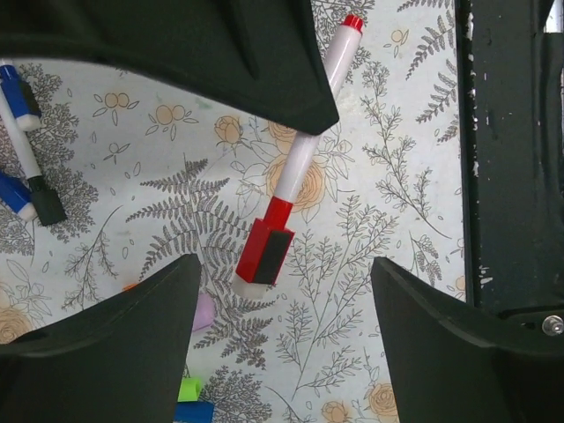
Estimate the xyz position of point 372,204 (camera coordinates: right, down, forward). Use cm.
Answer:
(6.2, -0.4, 25.9)

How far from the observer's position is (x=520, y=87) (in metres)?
0.245

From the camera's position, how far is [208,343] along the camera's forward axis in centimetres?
27.6

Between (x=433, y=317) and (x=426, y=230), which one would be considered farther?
(x=426, y=230)

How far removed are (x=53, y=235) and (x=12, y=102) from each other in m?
0.091

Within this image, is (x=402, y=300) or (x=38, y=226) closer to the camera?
(x=402, y=300)

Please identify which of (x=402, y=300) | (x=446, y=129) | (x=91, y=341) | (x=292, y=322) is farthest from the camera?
(x=292, y=322)

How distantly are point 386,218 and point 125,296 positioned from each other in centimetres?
19.6

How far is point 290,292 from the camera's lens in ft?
0.881

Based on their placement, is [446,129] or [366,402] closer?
[446,129]

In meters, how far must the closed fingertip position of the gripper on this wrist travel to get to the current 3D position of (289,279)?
0.122

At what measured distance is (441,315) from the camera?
8.7cm

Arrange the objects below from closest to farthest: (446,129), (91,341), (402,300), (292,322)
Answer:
1. (91,341)
2. (402,300)
3. (446,129)
4. (292,322)

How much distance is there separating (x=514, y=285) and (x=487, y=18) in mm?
181

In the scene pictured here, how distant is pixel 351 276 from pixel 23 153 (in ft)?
0.772

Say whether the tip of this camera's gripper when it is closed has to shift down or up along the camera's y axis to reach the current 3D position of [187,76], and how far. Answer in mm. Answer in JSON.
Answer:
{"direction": "up", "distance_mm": 56}

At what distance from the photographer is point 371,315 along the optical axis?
0.882 ft

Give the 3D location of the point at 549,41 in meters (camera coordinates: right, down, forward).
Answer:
(0.174, -0.110, 0.240)

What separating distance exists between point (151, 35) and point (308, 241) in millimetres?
190

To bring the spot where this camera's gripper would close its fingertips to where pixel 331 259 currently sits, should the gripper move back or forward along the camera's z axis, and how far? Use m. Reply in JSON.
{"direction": "forward", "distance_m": 0.115}

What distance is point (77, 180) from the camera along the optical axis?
0.866ft

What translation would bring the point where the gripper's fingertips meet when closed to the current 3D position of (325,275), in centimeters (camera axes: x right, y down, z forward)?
(2.9, 2.5, 11.7)

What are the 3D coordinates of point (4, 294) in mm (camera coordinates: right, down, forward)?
(-201, 60, 277)

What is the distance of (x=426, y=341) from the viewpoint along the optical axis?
89 millimetres

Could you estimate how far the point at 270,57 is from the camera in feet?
0.378

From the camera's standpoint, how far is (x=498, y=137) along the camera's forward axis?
25.0 centimetres
